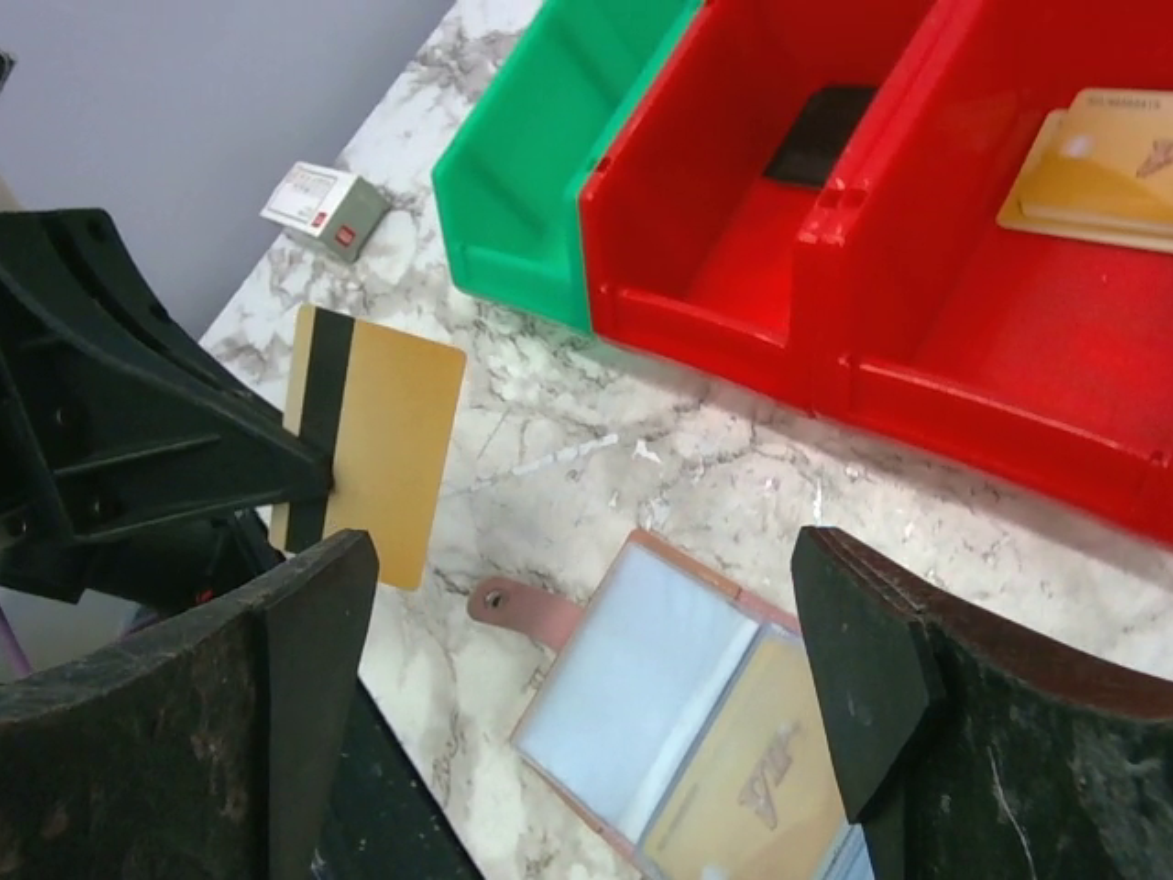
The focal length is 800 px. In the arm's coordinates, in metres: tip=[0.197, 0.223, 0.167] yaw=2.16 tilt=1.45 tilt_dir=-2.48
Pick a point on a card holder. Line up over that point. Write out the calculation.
Card holder: at (671, 734)
Spot straight below the gripper: (850, 710)
Gap right in the picture ≈ -0.064 m
Gap up in the picture ≈ 0.000 m
Picture right, in the arm's axes = (cos(yaw), sin(yaw)) = (cos(2.16), sin(2.16)) = (-0.556, 0.831)
Picture up, in the arm's axes = (-sin(yaw), cos(yaw)) = (-0.831, -0.556)
Move = gap right × picture right + gap up × picture up = -0.064 × (-0.556, 0.831) + 0.000 × (-0.831, -0.556) = (0.036, -0.053) m
Target = tip + move = (0.197, 0.223) + (0.036, -0.053) = (0.233, 0.170) m
Distance to move = √(0.036² + (-0.053)²) = 0.064 m
Lined up before moving (within 0.02 m)? 0.064 ≥ 0.02, so no
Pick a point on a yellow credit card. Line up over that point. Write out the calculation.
Yellow credit card: at (1168, 164)
Spot straight below the gripper: (850, 710)
Gap right in the picture ≈ 0.146 m
Gap up in the picture ≈ 0.161 m
Picture right, in the arm's axes = (cos(yaw), sin(yaw)) = (cos(2.16), sin(2.16)) = (-0.556, 0.831)
Picture up, in the arm's axes = (-sin(yaw), cos(yaw)) = (-0.831, -0.556)
Move = gap right × picture right + gap up × picture up = 0.146 × (-0.556, 0.831) + 0.161 × (-0.831, -0.556) = (-0.215, 0.032) m
Target = tip + move = (0.197, 0.223) + (-0.215, 0.032) = (-0.018, 0.255) m
Distance to move = √((-0.215)² + 0.032²) = 0.217 m
Lined up before moving (within 0.02 m)? 0.217 ≥ 0.02, so no
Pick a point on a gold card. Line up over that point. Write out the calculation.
Gold card: at (374, 380)
Spot straight below the gripper: (850, 710)
Gap right in the picture ≈ -0.088 m
Gap up in the picture ≈ 0.081 m
Picture right, in the arm's axes = (cos(yaw), sin(yaw)) = (cos(2.16), sin(2.16)) = (-0.556, 0.831)
Picture up, in the arm's axes = (-sin(yaw), cos(yaw)) = (-0.831, -0.556)
Move = gap right × picture right + gap up × picture up = -0.088 × (-0.556, 0.831) + 0.081 × (-0.831, -0.556) = (-0.018, -0.118) m
Target = tip + move = (0.197, 0.223) + (-0.018, -0.118) = (0.179, 0.105) m
Distance to move = √((-0.018)² + (-0.118)²) = 0.119 m
Lined up before moving (within 0.02 m)? 0.119 ≥ 0.02, so no
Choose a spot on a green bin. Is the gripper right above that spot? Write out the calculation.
Green bin: at (591, 54)
Spot straight below the gripper: (850, 710)
Gap right in the picture ≈ -0.069 m
Gap up in the picture ≈ 0.355 m
Picture right, in the arm's axes = (cos(yaw), sin(yaw)) = (cos(2.16), sin(2.16)) = (-0.556, 0.831)
Picture up, in the arm's axes = (-sin(yaw), cos(yaw)) = (-0.831, -0.556)
Move = gap right × picture right + gap up × picture up = -0.069 × (-0.556, 0.831) + 0.355 × (-0.831, -0.556) = (-0.257, -0.255) m
Target = tip + move = (0.197, 0.223) + (-0.257, -0.255) = (-0.060, -0.032) m
Distance to move = √((-0.257)² + (-0.255)²) = 0.362 m
Lined up (within 0.02 m)? 0.362 ≥ 0.02, so no
